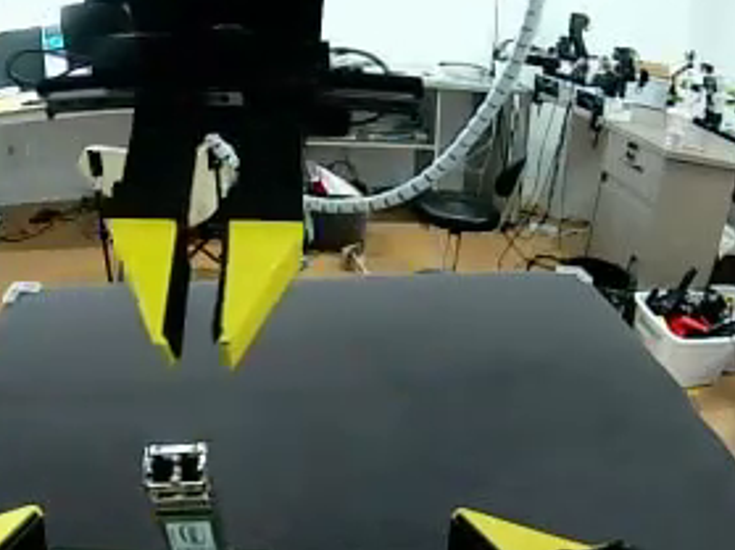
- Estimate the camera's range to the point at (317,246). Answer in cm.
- Roughly 238.9cm.
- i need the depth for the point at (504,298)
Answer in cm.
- 59.7cm from the camera.
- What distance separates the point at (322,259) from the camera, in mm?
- The camera is 2368mm from the point at (322,259).
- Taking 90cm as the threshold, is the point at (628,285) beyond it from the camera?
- Yes.
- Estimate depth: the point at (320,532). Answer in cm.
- The camera is 31.7cm from the point at (320,532).
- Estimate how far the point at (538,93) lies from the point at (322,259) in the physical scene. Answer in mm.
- About 1232mm, straight-line.
